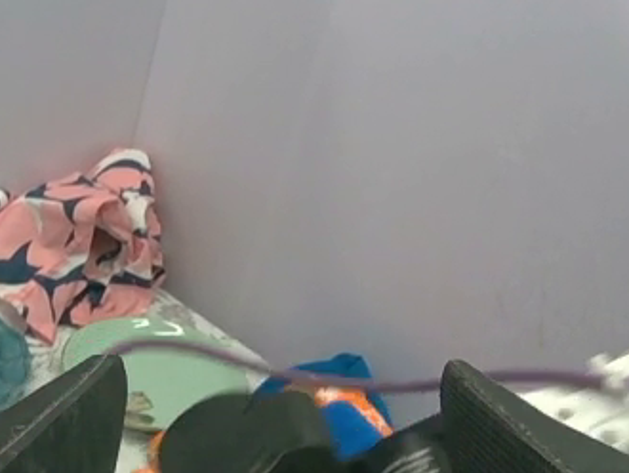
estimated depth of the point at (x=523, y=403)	116 millimeters
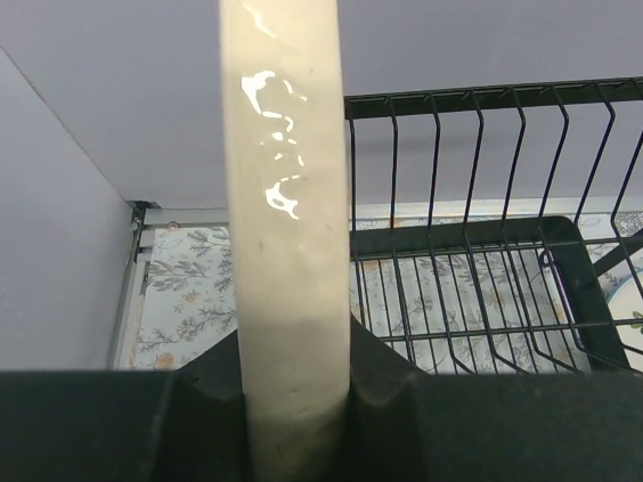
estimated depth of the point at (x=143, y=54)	336 millimeters
